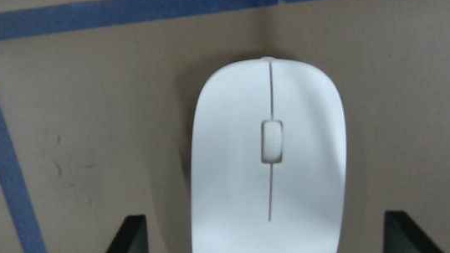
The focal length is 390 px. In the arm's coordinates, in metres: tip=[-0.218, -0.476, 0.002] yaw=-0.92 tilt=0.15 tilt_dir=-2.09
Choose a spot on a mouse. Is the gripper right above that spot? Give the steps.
Mouse: pixel (268, 174)
Where the gripper would land: (262, 221)
Gap right in the image ~ 0.001 m
Gap up in the image ~ 0.026 m
Image right, in the arm's axes = (cos(yaw), sin(yaw)) = (cos(-0.92), sin(-0.92)) = (0.606, -0.796)
Image up, in the arm's axes = (-sin(yaw), cos(yaw)) = (0.796, 0.606)
Move = gap right * image right + gap up * image up = 0.001 * (0.606, -0.796) + 0.026 * (0.796, 0.606) = (0.021, 0.015) m
New position = tip + move = (-0.218, -0.476) + (0.021, 0.015) = (-0.197, -0.461) m
Distance to move = sqrt(0.021**2 + 0.015**2) = 0.026 m
Lined up (within 0.02 m)? 0.026 >= 0.02, so no
